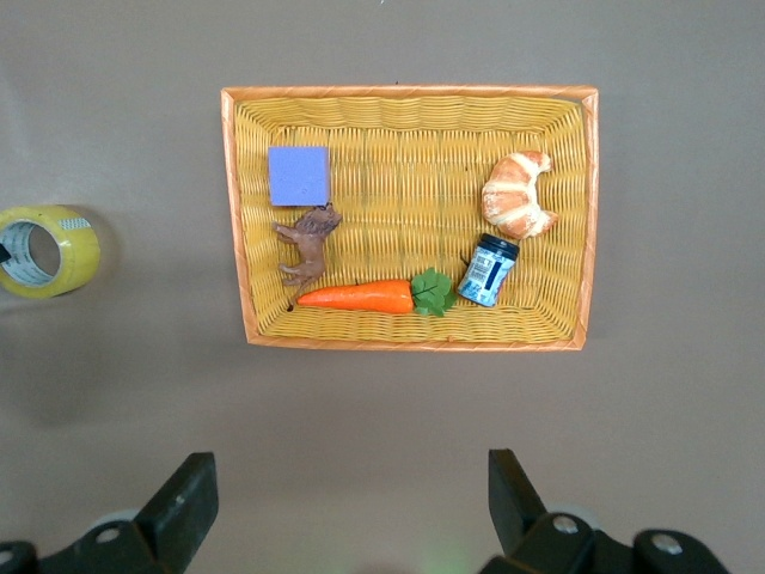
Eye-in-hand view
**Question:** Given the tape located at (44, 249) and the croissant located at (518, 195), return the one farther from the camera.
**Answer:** The tape, it's more distant.

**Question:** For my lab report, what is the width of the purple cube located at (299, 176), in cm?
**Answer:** Around 6.4 centimetres across.

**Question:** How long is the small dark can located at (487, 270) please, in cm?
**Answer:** Estimated 7.7 centimetres.

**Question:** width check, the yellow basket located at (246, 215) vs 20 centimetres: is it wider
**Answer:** yes

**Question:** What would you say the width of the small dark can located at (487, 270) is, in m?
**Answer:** It's about 0.043 metres across.

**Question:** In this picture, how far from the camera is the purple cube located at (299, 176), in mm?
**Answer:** It's about 487 millimetres away.

